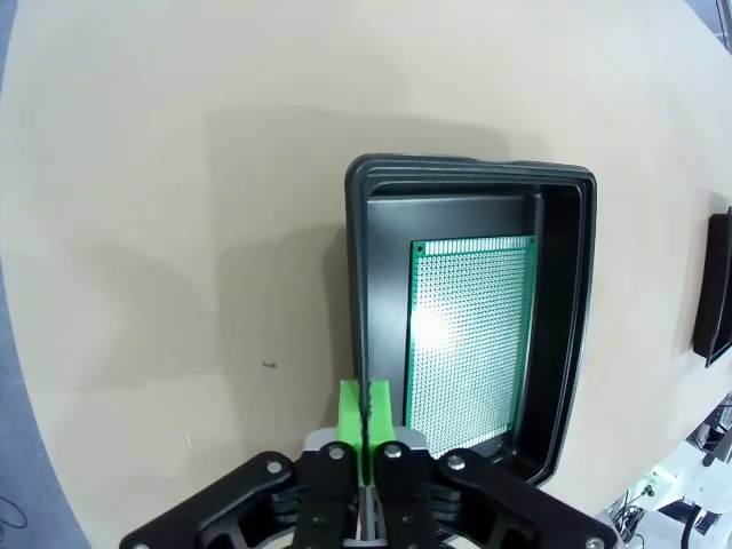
Estimate the distance between the camera and the green perforated board at pixel (469,343).
18.2cm

Estimate the distance between the camera and the point at (440,224).
16.2cm

Estimate the distance between the camera and the point at (187,531).
6.9cm

